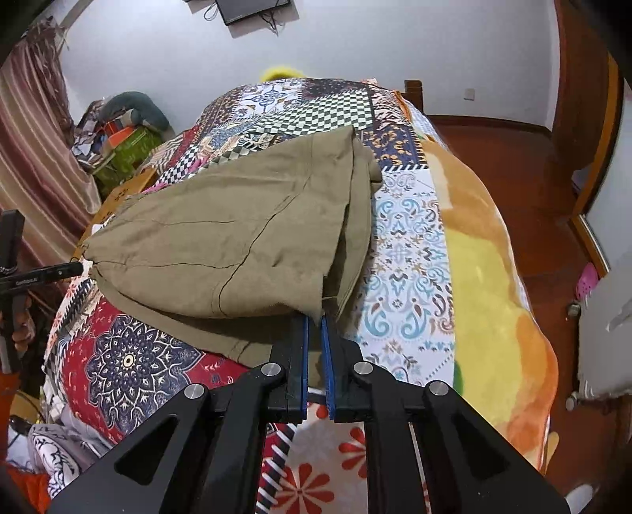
1. Estimate the camera's range to the surface at [478, 139]. (Unit: centimetres)
The surface at [478, 139] sits about 119.0 cm away.
2. Between the surface at [449, 119] and the surface at [372, 68], what's the distance in centimetres?
Looks like 64.8 cm.
3. Please tell me the depth of the surface at [459, 184] as seen from the camera. (Unit: centimetres)
Looks like 25.7 cm.
